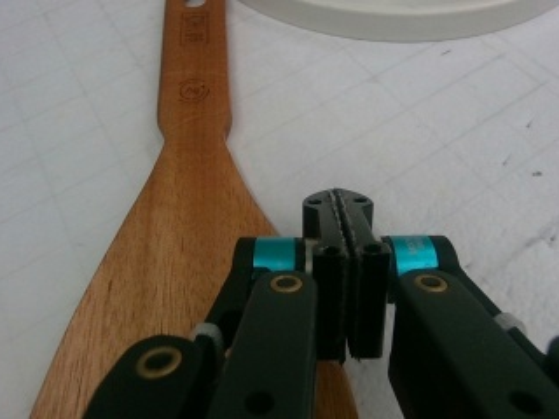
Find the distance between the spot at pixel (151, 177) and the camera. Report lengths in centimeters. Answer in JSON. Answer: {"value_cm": 12.8}
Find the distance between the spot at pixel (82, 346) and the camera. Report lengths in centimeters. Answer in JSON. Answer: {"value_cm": 10.4}
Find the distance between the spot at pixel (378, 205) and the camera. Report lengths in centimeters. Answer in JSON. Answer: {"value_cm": 11.8}
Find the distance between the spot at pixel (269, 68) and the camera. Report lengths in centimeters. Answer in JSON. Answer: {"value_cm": 14.9}
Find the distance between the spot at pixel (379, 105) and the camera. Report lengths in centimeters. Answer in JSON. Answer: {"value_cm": 13.6}
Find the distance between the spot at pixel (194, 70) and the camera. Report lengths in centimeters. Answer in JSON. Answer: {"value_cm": 14.7}
